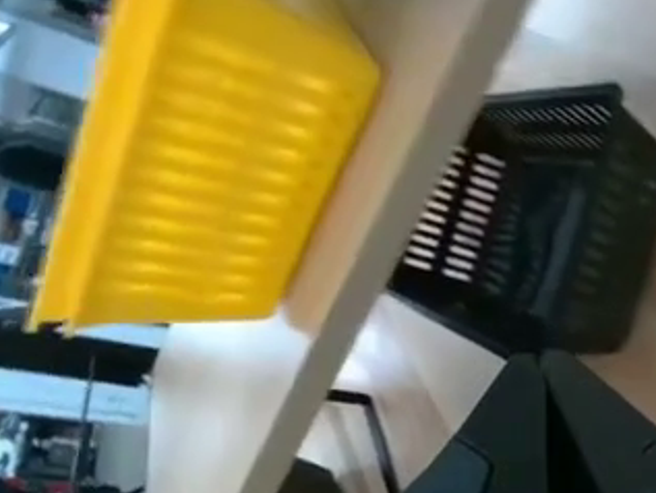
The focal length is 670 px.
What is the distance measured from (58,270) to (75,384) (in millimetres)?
579

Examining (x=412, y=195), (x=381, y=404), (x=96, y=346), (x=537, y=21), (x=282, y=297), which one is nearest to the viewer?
(x=412, y=195)

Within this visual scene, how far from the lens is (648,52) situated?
30.5cm

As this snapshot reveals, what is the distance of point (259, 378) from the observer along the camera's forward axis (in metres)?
0.232

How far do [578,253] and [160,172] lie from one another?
0.153 meters

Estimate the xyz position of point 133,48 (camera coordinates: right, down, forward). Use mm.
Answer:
(-47, -49, 180)

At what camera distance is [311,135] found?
204mm

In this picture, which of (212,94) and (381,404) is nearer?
(212,94)

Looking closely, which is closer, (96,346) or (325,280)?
(325,280)

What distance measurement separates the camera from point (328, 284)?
0.645 feet

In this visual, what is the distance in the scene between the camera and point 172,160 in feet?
0.640

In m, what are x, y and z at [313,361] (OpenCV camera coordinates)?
(-0.003, 0.034, 0.198)

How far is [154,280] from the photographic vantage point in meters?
0.216

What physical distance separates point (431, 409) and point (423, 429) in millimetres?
16

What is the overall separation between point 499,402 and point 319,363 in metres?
0.121

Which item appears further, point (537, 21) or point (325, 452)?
point (325, 452)

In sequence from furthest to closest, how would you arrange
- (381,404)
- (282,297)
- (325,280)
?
1. (381,404)
2. (282,297)
3. (325,280)

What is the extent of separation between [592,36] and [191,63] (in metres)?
0.255

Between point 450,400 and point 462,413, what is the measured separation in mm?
17

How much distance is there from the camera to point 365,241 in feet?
0.588

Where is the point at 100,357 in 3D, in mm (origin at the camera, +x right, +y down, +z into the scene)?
(-230, 116, 748)

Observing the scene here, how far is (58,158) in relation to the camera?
87.67 inches

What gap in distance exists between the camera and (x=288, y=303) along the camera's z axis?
0.744ft
